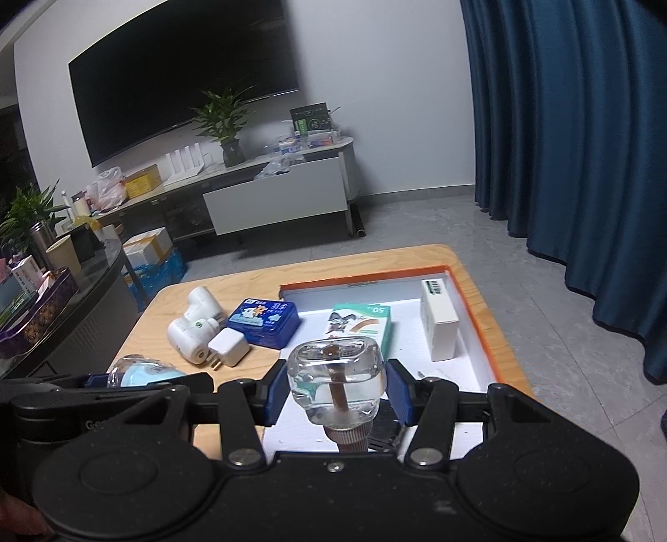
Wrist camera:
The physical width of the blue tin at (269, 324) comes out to 62 millimetres.
